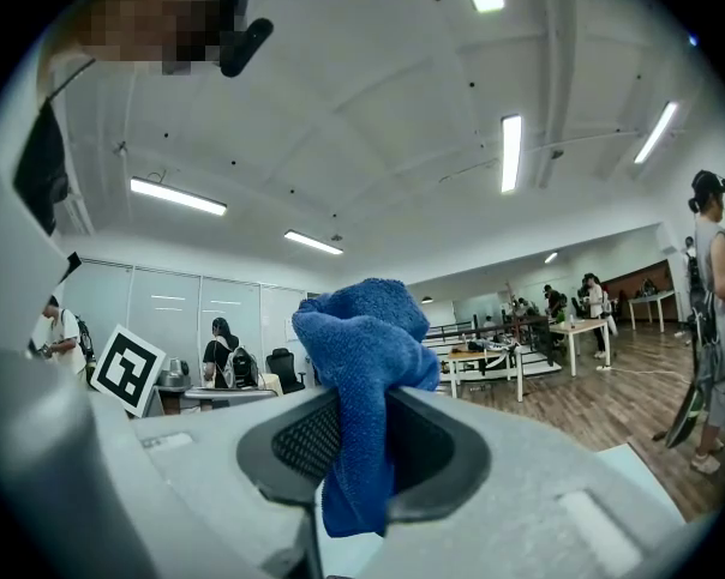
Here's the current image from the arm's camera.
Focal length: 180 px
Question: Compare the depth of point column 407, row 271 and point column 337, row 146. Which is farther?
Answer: Point column 407, row 271.

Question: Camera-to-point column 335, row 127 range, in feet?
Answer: 6.2 feet.

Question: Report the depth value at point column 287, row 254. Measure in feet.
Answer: 12.8 feet.

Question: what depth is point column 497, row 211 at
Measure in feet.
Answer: 9.7 feet.

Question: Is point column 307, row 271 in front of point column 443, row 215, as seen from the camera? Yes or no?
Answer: No.

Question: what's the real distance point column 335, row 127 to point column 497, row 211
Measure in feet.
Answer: 10.7 feet.

